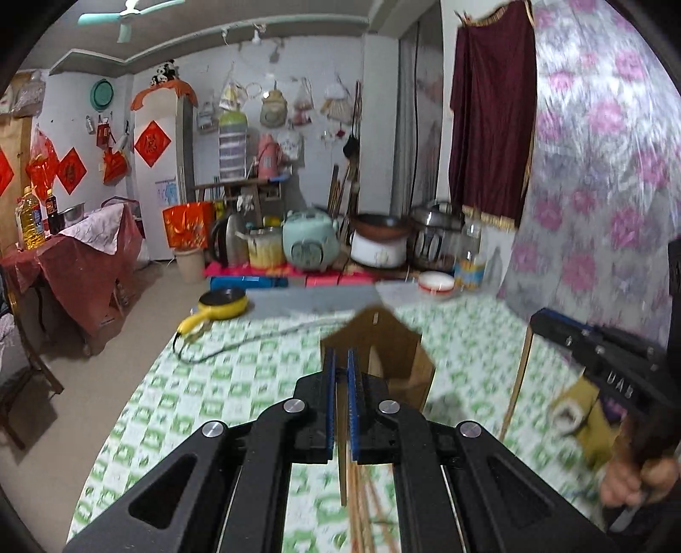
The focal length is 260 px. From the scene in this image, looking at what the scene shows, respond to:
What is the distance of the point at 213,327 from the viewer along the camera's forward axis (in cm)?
63.0

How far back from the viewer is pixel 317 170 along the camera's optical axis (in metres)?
2.266

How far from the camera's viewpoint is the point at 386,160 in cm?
210.0

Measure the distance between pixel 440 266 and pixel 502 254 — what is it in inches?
10.20

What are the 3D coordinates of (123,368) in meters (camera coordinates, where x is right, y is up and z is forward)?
(-1.176, -0.423, 0.997)

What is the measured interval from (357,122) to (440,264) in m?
1.747

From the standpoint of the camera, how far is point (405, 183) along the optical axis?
2.211 metres

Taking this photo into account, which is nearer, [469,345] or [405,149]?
[469,345]

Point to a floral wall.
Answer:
[596,192]

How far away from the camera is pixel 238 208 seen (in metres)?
1.874

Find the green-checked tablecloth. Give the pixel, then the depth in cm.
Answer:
(238, 374), 47.0 cm

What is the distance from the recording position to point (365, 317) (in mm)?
338

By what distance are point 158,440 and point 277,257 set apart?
81.9 cm

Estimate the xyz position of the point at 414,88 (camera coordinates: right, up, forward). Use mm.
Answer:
(648, 1811, 1769)

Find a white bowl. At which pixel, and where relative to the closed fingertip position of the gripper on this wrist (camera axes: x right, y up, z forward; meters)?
(436, 282), offset (0.304, 0.059, 0.675)

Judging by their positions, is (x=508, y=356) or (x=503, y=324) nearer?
(x=508, y=356)

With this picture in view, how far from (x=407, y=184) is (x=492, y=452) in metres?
2.447

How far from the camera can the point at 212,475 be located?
0.050m

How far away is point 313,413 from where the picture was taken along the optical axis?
0.267 feet

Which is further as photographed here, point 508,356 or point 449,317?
point 449,317

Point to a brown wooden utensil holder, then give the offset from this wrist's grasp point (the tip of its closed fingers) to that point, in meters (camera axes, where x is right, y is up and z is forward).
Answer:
(384,340), offset (0.059, -0.035, 0.223)

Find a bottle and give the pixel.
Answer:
(470, 255)

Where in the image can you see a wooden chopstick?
(343, 459)
